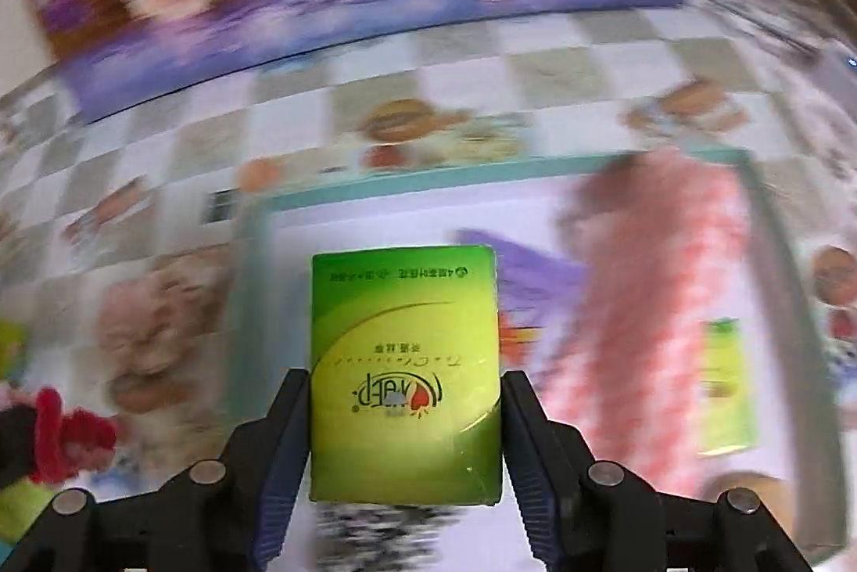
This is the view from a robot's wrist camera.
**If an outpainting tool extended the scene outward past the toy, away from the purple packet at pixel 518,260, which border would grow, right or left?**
left

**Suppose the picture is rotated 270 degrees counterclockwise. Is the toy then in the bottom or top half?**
top

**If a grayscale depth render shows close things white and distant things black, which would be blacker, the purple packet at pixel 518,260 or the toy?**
the purple packet

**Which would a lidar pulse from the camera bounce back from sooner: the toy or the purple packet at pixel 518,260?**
the toy

